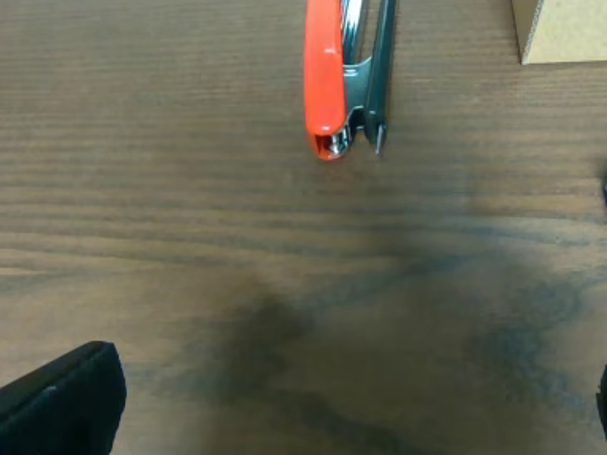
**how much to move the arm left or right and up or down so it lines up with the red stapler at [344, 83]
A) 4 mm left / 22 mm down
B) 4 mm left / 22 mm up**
B

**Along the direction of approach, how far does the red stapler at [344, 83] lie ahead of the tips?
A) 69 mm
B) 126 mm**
B

